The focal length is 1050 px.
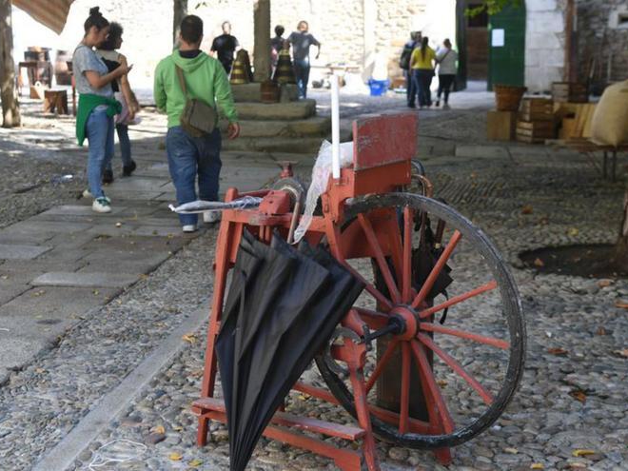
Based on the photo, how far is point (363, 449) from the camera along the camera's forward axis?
3403 millimetres

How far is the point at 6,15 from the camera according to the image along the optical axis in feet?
50.3

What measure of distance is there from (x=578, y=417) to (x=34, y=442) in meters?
2.03

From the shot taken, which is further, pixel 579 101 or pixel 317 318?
pixel 579 101

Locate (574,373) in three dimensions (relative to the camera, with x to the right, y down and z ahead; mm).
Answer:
(1122, 595, 4533)

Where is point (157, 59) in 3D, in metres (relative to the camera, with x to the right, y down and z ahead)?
(-4.85, -5.46, 32.58)

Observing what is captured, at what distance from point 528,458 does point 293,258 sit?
44.8 inches

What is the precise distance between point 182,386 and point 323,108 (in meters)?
16.8

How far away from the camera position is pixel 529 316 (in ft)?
18.0

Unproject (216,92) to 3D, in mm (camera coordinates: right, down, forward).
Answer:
(-703, -1028, 7573)

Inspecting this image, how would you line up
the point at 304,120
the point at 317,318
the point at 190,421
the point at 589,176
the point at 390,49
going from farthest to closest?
1. the point at 390,49
2. the point at 304,120
3. the point at 589,176
4. the point at 190,421
5. the point at 317,318

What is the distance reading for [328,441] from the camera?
3.76m

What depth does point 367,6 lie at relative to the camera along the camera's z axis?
99.2 feet

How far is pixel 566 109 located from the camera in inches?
556

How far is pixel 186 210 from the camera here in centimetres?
370

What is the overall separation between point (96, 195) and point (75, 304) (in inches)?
118

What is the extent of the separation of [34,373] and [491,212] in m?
5.04

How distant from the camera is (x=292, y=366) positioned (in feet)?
10.6

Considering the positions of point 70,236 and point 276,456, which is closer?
point 276,456

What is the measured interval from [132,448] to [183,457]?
0.64 ft

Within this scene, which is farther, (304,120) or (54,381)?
(304,120)

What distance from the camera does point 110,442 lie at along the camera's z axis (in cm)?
374

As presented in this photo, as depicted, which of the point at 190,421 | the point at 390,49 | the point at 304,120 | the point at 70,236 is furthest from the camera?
the point at 390,49
